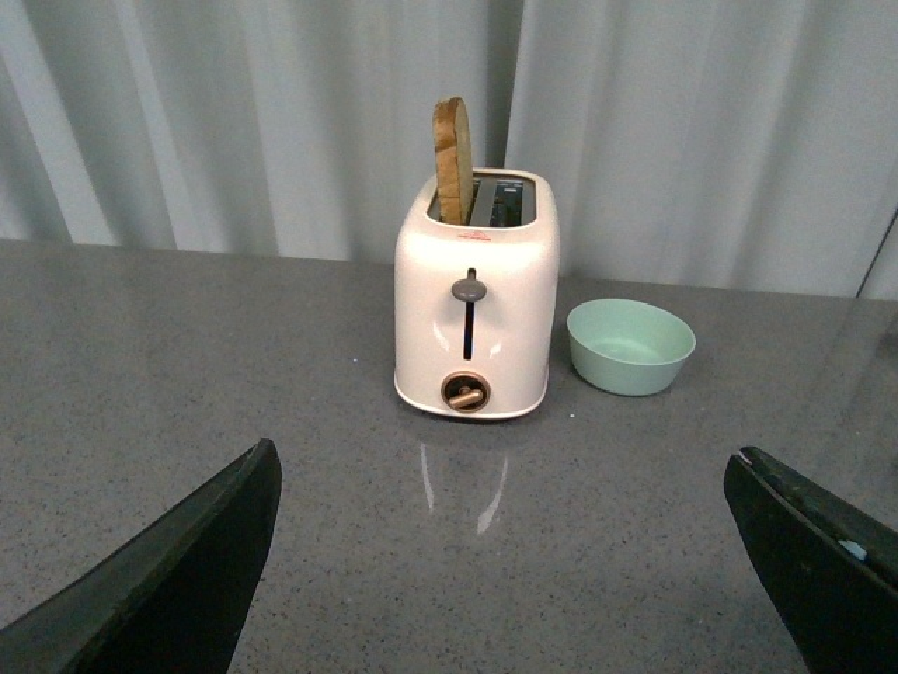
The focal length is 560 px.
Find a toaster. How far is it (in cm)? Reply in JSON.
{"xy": [474, 281], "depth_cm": 38.8}
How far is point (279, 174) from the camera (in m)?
0.70
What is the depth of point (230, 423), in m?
0.48
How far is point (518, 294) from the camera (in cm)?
40.3
